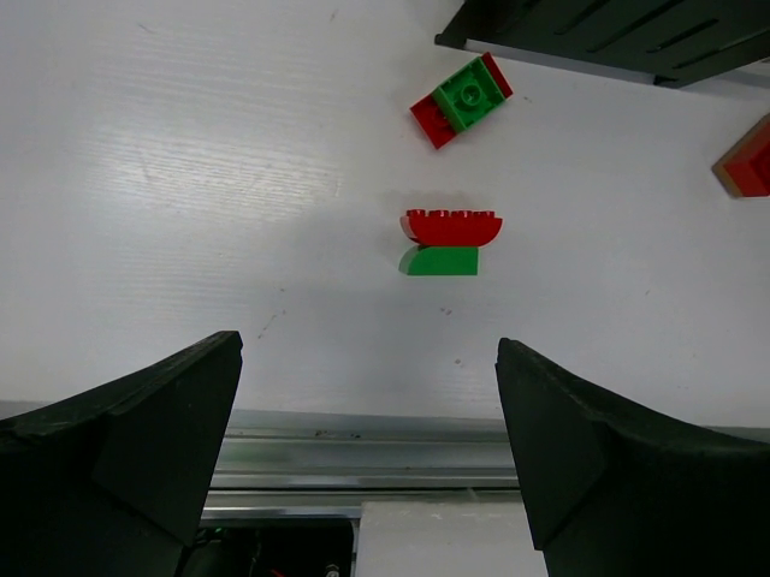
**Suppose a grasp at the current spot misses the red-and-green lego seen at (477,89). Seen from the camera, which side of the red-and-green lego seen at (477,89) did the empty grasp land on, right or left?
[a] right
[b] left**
[b]

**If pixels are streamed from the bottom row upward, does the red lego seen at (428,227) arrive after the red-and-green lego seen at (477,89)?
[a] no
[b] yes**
[a]

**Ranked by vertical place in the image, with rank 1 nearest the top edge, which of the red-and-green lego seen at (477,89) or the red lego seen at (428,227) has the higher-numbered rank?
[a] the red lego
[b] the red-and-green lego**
[a]

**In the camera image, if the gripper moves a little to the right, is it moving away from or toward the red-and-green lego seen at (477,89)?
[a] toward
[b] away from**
[a]

